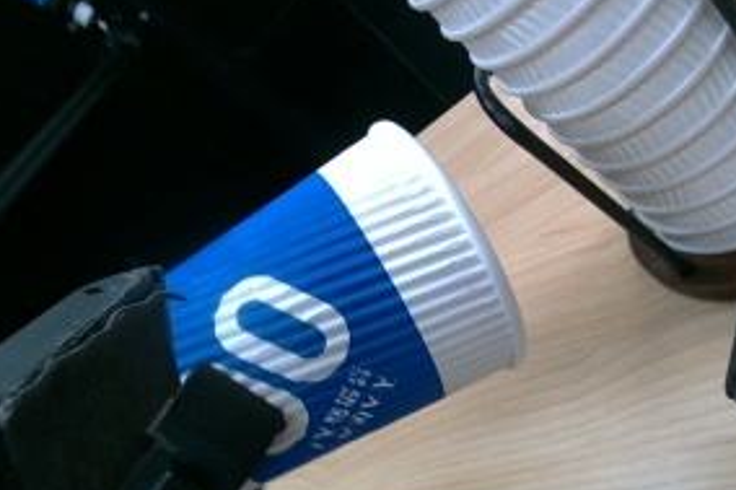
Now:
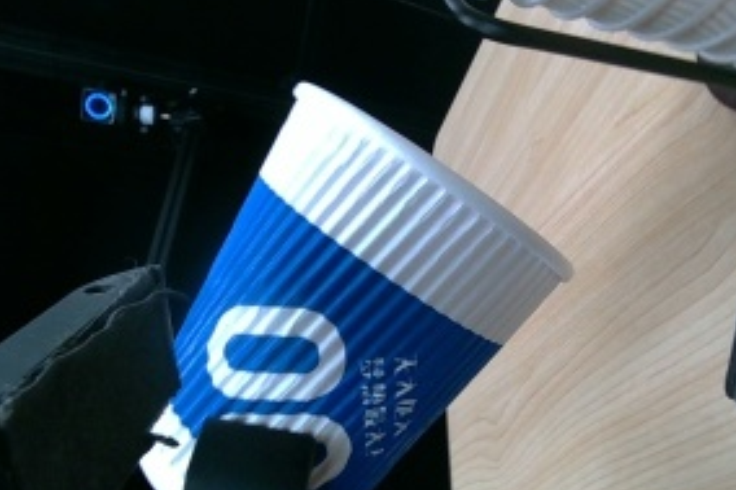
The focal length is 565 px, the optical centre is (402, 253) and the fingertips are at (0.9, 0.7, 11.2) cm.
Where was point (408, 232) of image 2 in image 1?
[432, 269]
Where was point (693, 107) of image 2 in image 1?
[611, 248]
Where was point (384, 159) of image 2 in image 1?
[441, 207]
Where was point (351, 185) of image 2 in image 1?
[405, 214]
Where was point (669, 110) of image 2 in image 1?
[591, 243]
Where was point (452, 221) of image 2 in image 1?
[470, 277]
